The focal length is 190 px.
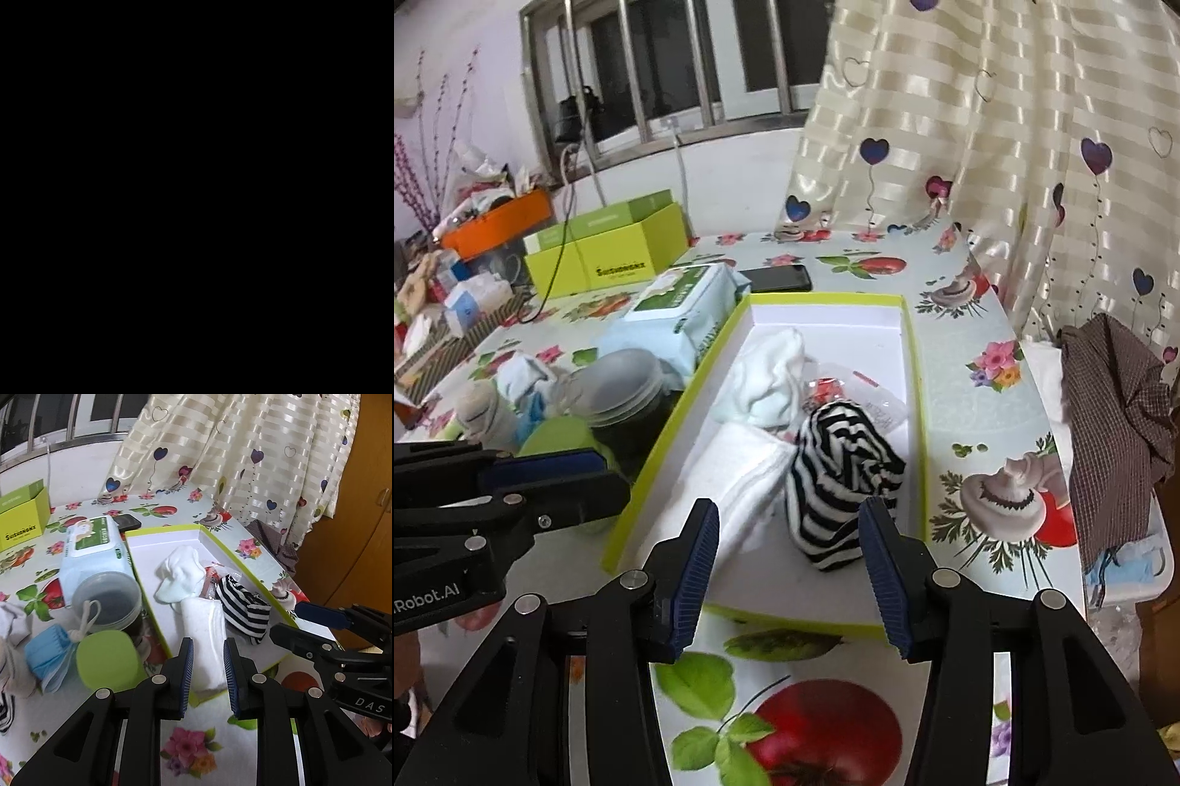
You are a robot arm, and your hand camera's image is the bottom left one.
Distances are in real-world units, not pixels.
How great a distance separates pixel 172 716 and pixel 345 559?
38.74 inches

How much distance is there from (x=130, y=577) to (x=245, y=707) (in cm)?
15.7

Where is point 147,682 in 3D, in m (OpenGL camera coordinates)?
(-0.022, -0.041, -0.075)

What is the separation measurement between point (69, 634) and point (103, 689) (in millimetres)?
82

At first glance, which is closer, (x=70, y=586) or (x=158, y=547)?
(x=70, y=586)

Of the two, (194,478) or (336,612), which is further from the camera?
(194,478)

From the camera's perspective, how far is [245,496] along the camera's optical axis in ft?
2.302

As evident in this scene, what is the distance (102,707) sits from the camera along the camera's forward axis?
56 mm

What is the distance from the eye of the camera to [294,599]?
28.6cm

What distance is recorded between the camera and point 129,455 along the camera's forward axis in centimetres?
41.0

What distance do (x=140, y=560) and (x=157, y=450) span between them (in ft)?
1.195

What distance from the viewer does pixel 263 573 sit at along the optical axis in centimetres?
32.4

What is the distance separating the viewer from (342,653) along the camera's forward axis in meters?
0.084

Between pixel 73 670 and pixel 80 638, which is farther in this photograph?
pixel 73 670

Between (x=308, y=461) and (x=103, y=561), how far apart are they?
2.826 ft

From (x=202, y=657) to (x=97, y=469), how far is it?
58.2 cm

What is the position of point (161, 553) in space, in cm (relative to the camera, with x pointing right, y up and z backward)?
(-6.0, 6.5, -31.7)

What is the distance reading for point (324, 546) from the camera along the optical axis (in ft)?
2.524

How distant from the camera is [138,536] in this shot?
308 mm

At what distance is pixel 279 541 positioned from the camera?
0.651 meters

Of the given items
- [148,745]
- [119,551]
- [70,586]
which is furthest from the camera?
[119,551]

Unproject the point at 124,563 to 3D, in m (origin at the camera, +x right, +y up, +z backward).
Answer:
(-0.085, 0.031, -0.207)

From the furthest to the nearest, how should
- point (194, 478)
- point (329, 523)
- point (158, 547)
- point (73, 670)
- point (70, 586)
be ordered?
point (329, 523), point (194, 478), point (158, 547), point (70, 586), point (73, 670)
